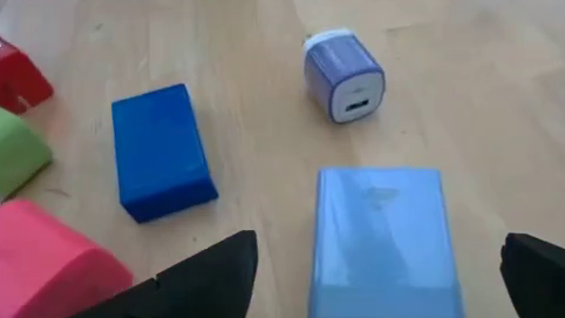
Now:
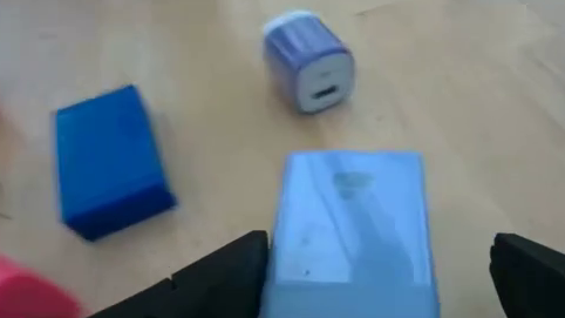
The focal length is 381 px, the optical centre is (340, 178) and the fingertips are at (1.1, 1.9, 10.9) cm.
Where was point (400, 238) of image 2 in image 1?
[424, 247]
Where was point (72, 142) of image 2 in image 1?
[128, 132]
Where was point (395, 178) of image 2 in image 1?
[419, 194]
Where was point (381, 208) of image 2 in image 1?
[406, 220]
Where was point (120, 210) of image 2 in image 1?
[170, 198]
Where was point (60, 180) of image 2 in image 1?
[117, 166]
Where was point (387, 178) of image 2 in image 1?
[411, 194]
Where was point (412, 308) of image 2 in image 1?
[438, 306]
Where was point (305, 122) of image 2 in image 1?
[337, 130]
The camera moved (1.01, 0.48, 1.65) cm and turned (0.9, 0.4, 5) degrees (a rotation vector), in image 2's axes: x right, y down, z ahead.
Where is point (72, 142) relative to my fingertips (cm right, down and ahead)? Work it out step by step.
Match in image 1: (128, 132)
Lens distortion: small
Without the rotation = (128, 132) rotated by (-0.9, -0.4, -5) degrees = (122, 157)
Parallax in x = 122 - 72 = 50 px
Pixels from centre = 122 - 340 = -218 px
Depth = (focal length * move right - pixels from centre * move ahead) / parallax = (381 * 1.01 - (-218) * 1.65) / 50 = (384.81 - (-359.7)) / 50 = 744.51 / 50 = 14.9 cm
Right of the camera ≈ -10.7 cm
Down from the camera ≈ -1.4 cm
From the fingertips = (right, down, depth) - fingertips = (-10.7, -1.4, 14.9) - (1.1, 1.9, 10.9) = (-11.8, -3.3, 4.0) cm
Would closing now pinch that exact spot? no
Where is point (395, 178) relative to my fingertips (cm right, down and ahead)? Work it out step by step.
Match in image 1: (419, 194)
Lens distortion: small
Without the rotation = (419, 194) rotated by (-0.9, -0.4, -5) degrees = (418, 193)
Parallax in x = 418 - 395 = 23 px
Pixels from centre = 418 - 340 = 78 px
Depth = (focal length * move right - pixels from centre * move ahead) / parallax = (381 * 1.01 - 78 * 1.65) / 23 = (384.81 - 128.7) / 23 = 256.11 / 23 = 11.1 cm
Right of the camera = (x - centre x) * depth / focal length = (395 - 340) * 11.1 / 381 = 1.6 cm
Down from the camera = (y - centre y) * depth / focal length = (178 - 178) * 11.1 / 381 = 0.0 cm
From the fingertips = (right, down, depth) - fingertips = (1.6, 0.0, 11.1) - (1.1, 1.9, 10.9) = (0.5, -1.9, 0.2) cm
Would closing now pinch that exact spot? maybe
